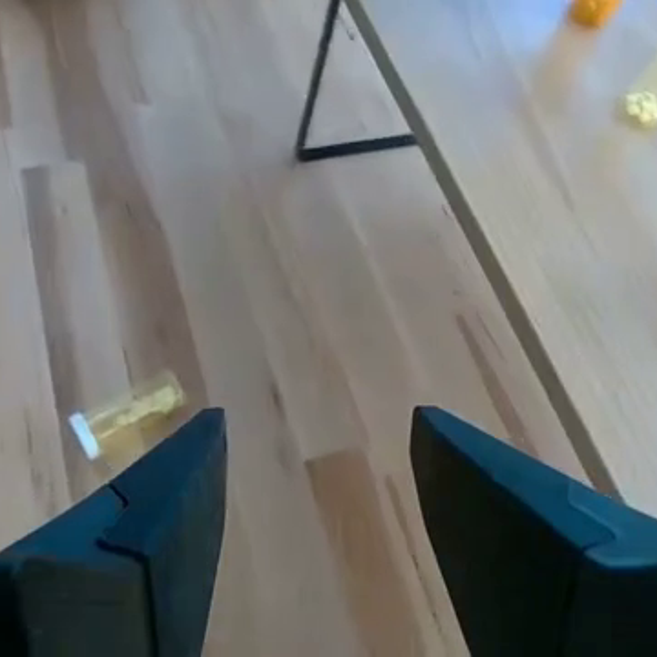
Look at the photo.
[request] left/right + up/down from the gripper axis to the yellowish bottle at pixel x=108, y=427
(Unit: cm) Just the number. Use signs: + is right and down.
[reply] (-10.6, 11.6)
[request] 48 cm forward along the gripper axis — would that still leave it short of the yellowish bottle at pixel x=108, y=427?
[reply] no
